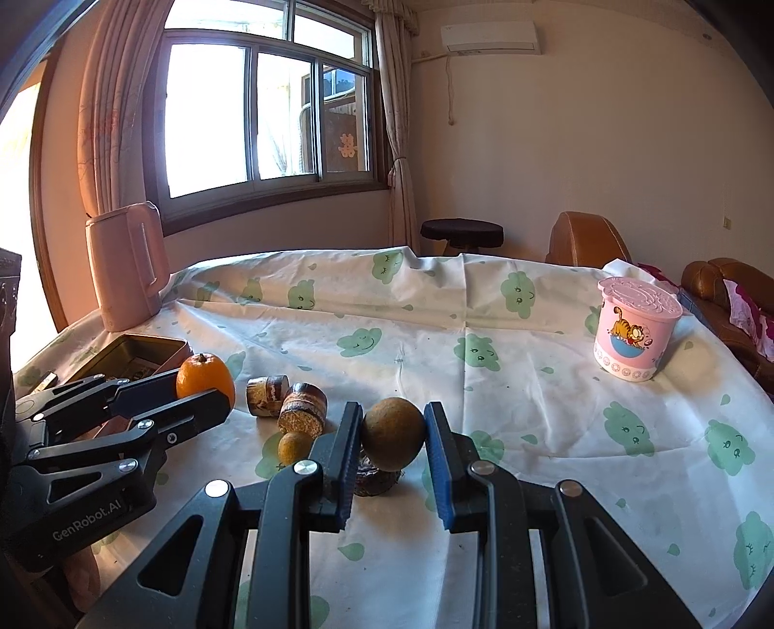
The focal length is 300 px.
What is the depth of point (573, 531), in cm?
4.7
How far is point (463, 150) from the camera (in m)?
2.021
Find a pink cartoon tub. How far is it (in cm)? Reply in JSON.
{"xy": [638, 317], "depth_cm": 20.2}
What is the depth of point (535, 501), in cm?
6.4
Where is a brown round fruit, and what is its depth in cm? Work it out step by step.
Location: (393, 426)
Edges: (368, 457), (417, 409)
Apparent size = √((417 − 368)² + (457 − 409)²) = 69 px
True size ≈ 2.6 cm
Depth = focal length × true size / apparent size = 300 × 2.6 / 69 = 11.3 cm
